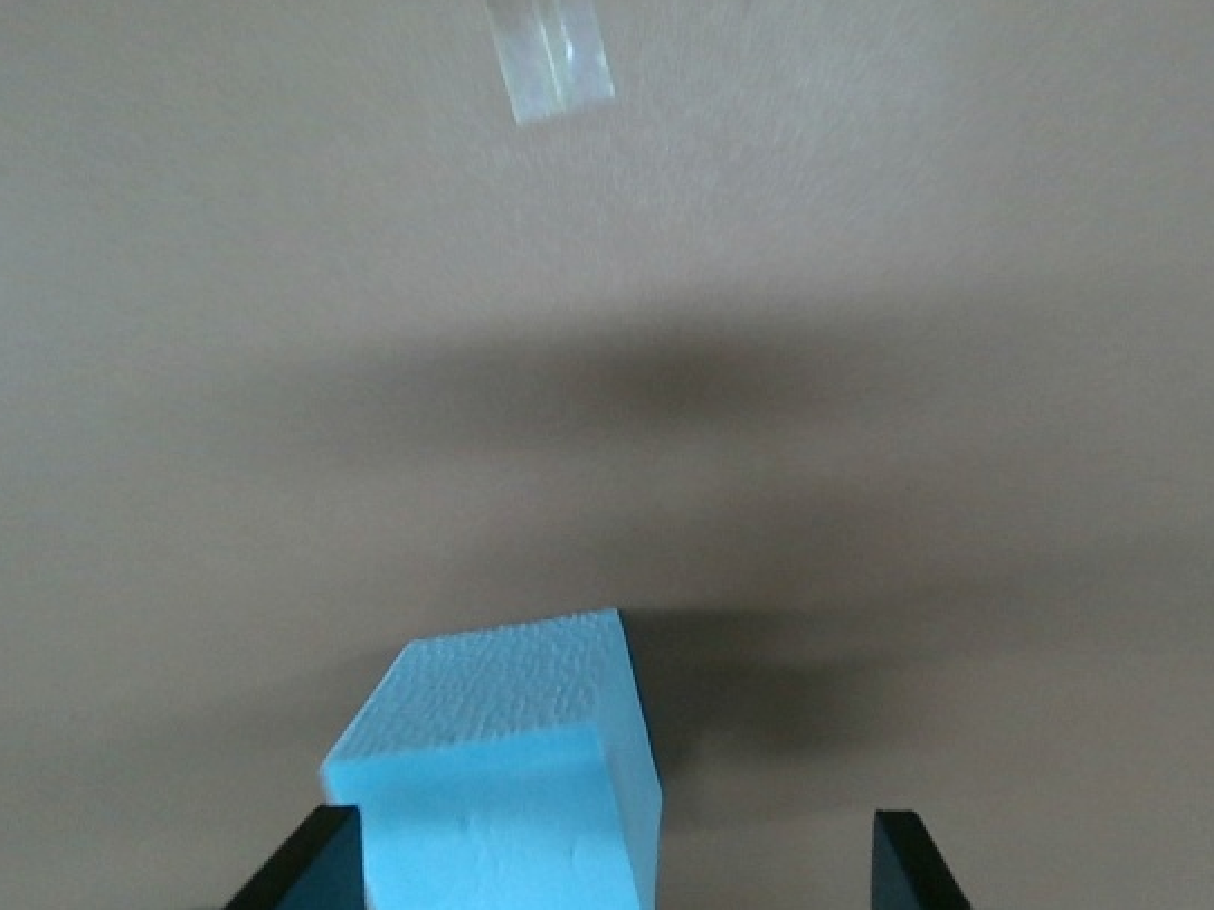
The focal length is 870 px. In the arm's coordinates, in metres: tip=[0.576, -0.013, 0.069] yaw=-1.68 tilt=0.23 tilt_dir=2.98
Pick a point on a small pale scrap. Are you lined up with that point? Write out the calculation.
Small pale scrap: at (542, 10)
Going straight down, the gripper lands at: (621, 820)
Error right in the picture ≈ -0.015 m
Error up in the picture ≈ 0.152 m
Picture right, in the arm's axes = (cos(yaw), sin(yaw)) = (cos(-1.68), sin(-1.68)) = (-0.109, -0.994)
Picture up, in the arm's axes = (-sin(yaw), cos(yaw)) = (0.994, -0.109)
Move = error right × picture right + error up × picture up = -0.015 × (-0.109, -0.994) + 0.152 × (0.994, -0.109) = (0.153, -0.002) m
Target = tip + move = (0.576, -0.013) + (0.153, -0.002) = (0.729, -0.015) m
Length of the move = √(0.153² + (-0.002)²) = 0.153 m
Lined up (within 0.02 m)? 0.153 ≥ 0.02, so no
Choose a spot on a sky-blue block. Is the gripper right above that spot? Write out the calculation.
Sky-blue block: at (492, 763)
Going straight down, the gripper lands at: (621, 820)
Error right in the picture ≈ -0.024 m
Error up in the picture ≈ 0.014 m
Picture right, in the arm's axes = (cos(yaw), sin(yaw)) = (cos(-1.68), sin(-1.68)) = (-0.109, -0.994)
Picture up, in the arm's axes = (-sin(yaw), cos(yaw)) = (0.994, -0.109)
Move = error right × picture right + error up × picture up = -0.024 × (-0.109, -0.994) + 0.014 × (0.994, -0.109) = (0.017, 0.022) m
Target = tip + move = (0.576, -0.013) + (0.017, 0.022) = (0.593, 0.009) m
Length of the move = √(0.017² + 0.022²) = 0.028 m
Lined up (within 0.02 m)? 0.028 ≥ 0.02, so no
